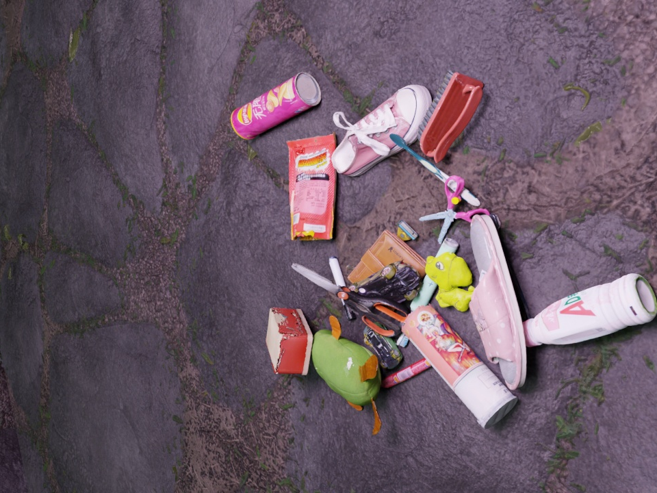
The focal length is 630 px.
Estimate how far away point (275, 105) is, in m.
1.257
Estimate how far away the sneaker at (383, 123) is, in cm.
111.2
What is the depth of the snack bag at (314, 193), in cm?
124.2
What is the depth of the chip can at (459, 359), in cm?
102.6
